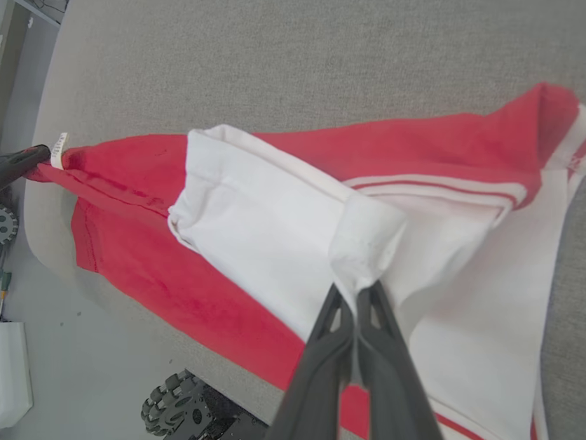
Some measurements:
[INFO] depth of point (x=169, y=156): 28.6 cm
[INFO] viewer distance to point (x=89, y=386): 120.3 cm
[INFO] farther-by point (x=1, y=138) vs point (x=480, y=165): 182.7 cm
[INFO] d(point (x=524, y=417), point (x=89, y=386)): 139.1 cm
